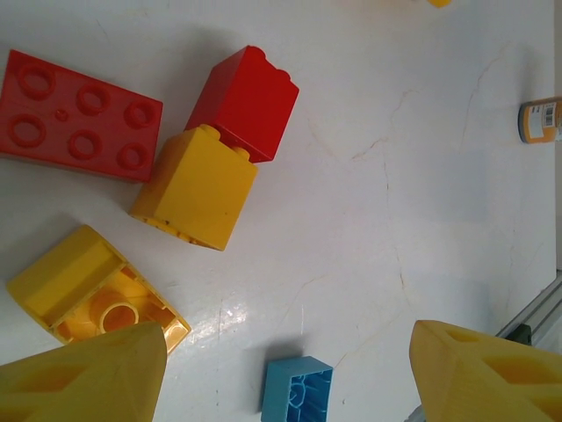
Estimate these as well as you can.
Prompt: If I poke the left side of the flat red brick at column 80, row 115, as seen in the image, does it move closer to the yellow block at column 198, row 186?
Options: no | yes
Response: yes

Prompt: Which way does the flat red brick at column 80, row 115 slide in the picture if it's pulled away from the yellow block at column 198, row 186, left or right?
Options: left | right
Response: left

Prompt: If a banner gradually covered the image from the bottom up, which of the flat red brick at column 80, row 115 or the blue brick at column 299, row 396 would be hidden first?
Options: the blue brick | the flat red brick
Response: the blue brick

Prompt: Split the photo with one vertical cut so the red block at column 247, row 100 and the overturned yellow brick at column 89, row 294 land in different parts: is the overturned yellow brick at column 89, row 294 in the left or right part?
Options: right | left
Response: left

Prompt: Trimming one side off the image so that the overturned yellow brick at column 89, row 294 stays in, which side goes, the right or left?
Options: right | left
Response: right

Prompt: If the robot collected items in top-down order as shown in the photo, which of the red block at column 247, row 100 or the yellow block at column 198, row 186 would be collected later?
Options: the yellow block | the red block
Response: the yellow block

